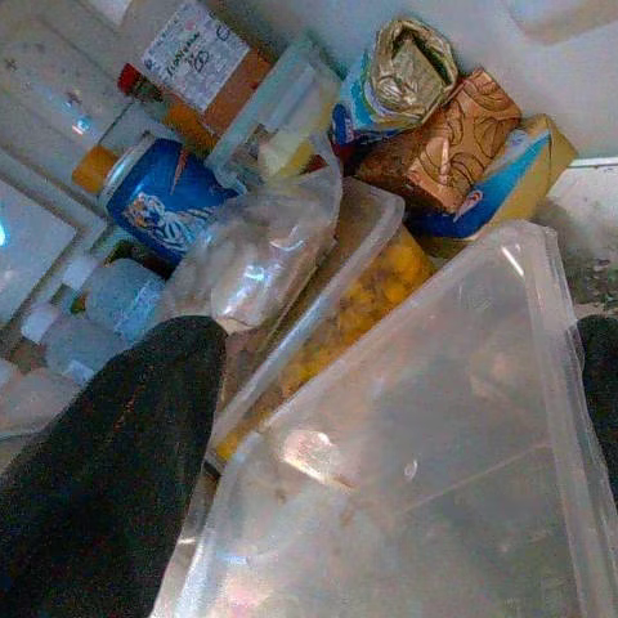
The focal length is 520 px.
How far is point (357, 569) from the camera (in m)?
0.17
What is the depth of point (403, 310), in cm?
16.2
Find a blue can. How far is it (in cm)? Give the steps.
Location: (161, 196)
Edge pixels: (129, 232), (194, 157)
Size in the image = sqrt((194 - 129)^2 + (232 - 157)^2) = 99 px
True size: about 6.8 cm
Distance = focal length * true size / size in the image = 520 * 6.8 / 99 = 35.7 cm
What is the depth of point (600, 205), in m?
0.25
